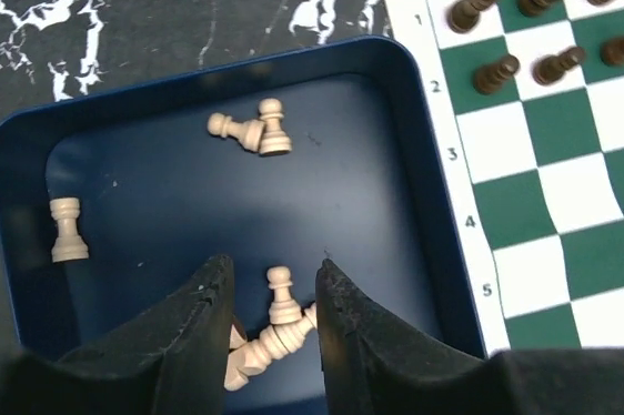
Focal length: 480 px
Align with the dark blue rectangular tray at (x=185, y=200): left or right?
left
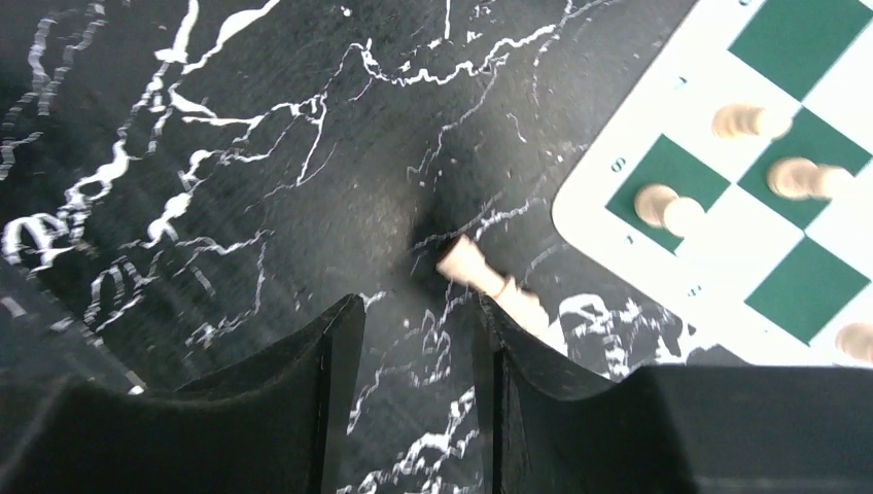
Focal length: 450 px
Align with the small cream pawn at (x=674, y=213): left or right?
right
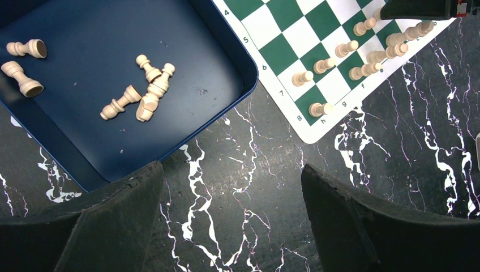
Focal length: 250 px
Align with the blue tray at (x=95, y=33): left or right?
left
